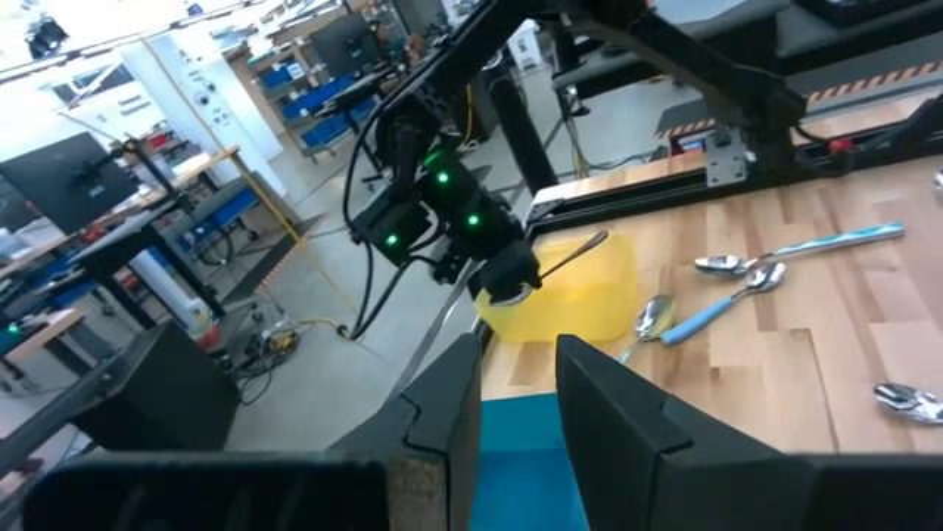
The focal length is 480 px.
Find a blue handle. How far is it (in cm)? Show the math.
Pixel: (672, 337)
Edges: (663, 342), (734, 301)
Size in the image = √((734 − 663)² + (342 − 301)²) = 82 px
Physical size ≈ 9.1 cm
Depth = focal length × physical size ÷ size in the image = 480 × 9.1 ÷ 82 = 53.3 cm
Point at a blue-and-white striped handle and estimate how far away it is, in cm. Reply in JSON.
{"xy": [886, 230], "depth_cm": 49.0}
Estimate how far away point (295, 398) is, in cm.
240.4
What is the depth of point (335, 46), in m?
4.295
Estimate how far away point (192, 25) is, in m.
5.116
